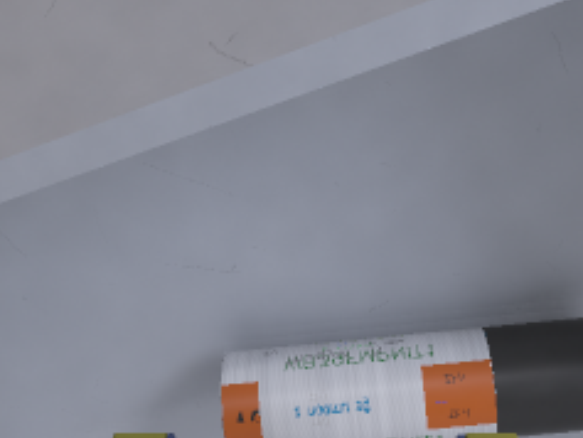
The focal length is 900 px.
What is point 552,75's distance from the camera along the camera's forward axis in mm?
133

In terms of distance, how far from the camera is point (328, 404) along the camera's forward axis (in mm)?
163

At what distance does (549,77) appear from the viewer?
134mm

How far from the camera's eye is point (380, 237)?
0.158m

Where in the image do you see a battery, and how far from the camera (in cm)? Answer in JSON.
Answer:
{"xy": [412, 390], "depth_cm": 16.2}

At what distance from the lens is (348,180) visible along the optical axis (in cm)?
14.8

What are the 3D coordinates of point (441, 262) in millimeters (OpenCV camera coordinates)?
(27, 8, 162)

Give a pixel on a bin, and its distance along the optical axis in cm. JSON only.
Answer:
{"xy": [387, 203], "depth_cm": 15.2}

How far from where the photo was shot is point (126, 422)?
0.197 m

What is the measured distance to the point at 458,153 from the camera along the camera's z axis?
144 millimetres

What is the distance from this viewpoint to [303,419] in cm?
16.3
